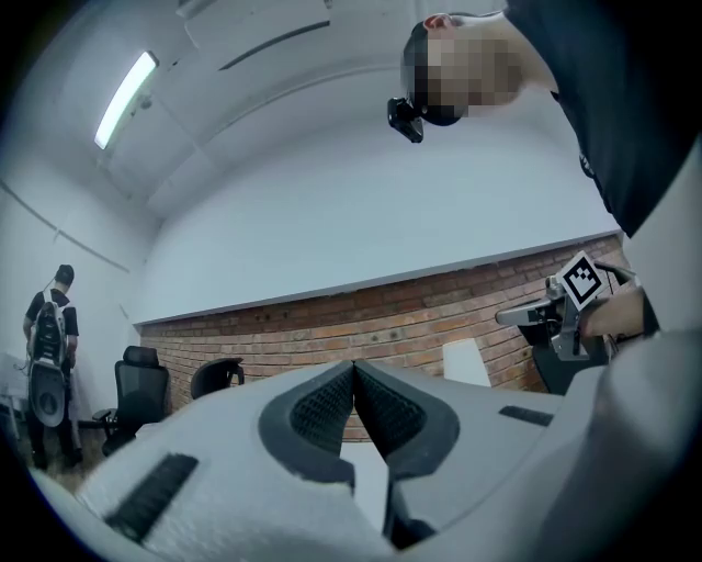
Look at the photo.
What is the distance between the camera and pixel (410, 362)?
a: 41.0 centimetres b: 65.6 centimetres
b
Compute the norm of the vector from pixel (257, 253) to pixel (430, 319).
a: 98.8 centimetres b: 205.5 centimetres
a
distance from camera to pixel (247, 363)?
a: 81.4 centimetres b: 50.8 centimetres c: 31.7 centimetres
a
